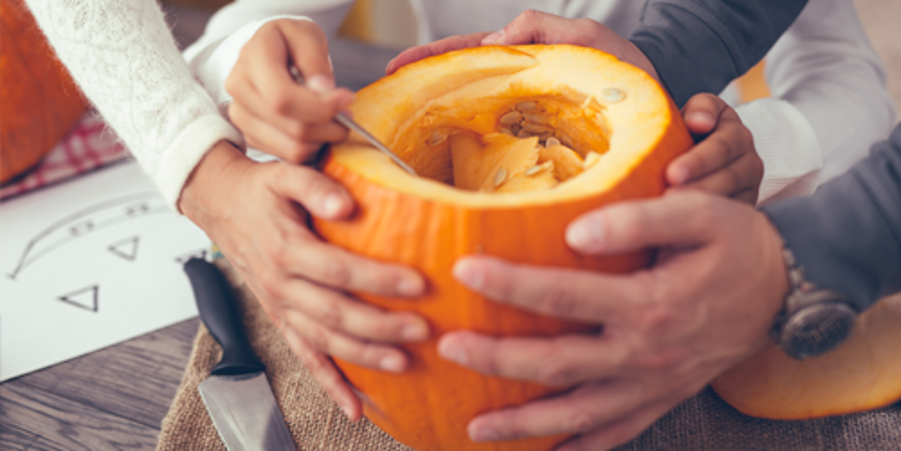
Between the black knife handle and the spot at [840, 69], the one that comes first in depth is the black knife handle.
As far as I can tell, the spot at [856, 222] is 26.5 centimeters from the camera.
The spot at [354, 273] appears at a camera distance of 23.6 centimeters.
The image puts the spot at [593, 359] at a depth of 23.1 centimeters.
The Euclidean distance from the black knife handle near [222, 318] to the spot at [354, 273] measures 17.6 centimeters.
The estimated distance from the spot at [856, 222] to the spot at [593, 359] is 13.4 centimeters.
